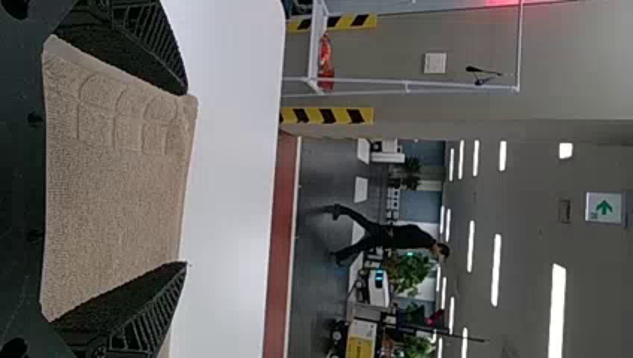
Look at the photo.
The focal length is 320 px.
The towel at pixel (x=118, y=185) has a depth from the camera of 1 foot.
Pixel (x=144, y=142) has a depth from the camera of 1 foot.
Relative to the camera, pixel (x=418, y=75) sits at a depth of 7 feet.
The range from the camera to pixel (x=536, y=275) is 13 feet.
